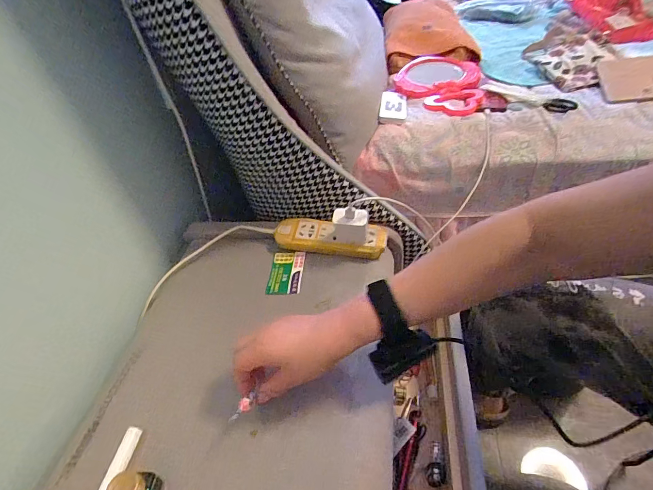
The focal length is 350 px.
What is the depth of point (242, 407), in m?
0.36
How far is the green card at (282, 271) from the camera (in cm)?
56.1
